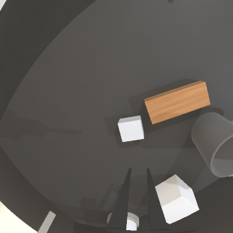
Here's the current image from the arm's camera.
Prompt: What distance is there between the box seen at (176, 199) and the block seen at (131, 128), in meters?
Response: Approximately 0.150m

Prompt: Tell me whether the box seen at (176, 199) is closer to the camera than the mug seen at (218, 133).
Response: Nope

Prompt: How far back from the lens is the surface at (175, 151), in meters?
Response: Approximately 0.242m

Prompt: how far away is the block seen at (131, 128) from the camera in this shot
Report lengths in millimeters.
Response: Approximately 219mm

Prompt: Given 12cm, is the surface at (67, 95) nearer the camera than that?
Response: Nope

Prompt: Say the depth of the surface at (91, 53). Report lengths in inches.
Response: Approximately 8.4in

